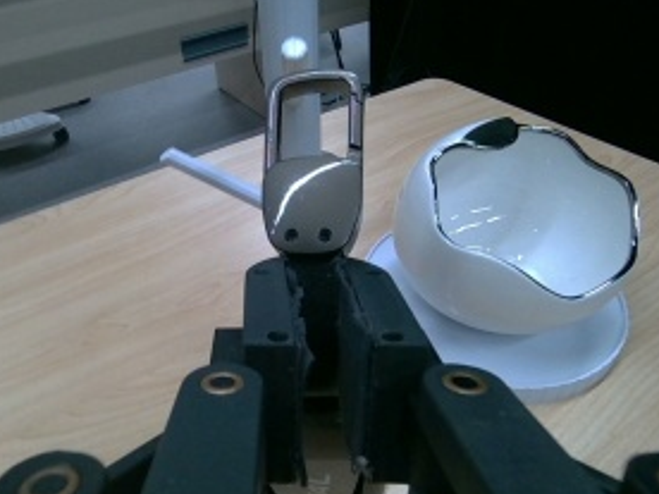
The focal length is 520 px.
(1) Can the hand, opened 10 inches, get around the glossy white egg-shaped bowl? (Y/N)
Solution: Y
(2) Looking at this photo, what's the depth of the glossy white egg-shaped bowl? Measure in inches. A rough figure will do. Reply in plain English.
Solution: It's roughly 14 inches from the lens.
